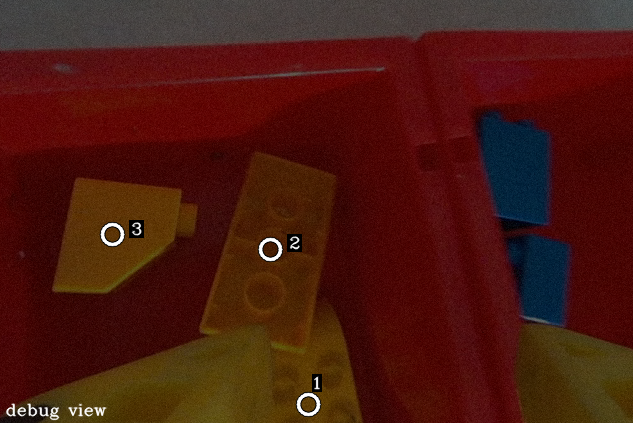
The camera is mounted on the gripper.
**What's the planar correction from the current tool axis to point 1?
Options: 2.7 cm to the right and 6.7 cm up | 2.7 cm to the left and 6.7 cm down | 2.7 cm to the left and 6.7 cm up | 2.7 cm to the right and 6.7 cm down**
2.7 cm to the left and 6.7 cm down

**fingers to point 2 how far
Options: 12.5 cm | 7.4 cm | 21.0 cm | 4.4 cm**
7.4 cm

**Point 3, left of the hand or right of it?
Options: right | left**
left

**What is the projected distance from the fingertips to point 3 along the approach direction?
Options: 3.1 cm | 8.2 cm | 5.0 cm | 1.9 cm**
5.0 cm

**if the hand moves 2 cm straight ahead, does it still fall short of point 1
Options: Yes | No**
Yes

